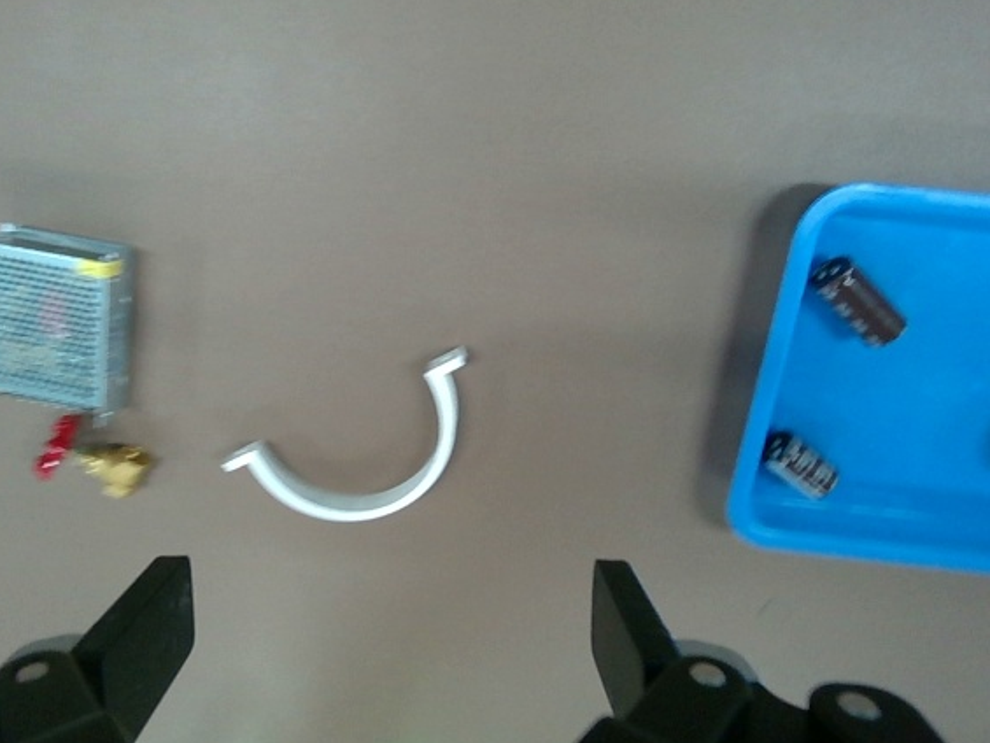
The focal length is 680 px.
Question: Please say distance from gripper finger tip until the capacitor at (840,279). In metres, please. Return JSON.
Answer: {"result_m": 0.401}

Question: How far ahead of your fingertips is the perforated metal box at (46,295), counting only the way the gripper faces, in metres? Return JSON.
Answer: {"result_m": 0.310}

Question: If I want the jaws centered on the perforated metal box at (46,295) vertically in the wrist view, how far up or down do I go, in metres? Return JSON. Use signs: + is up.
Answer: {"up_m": 0.065}

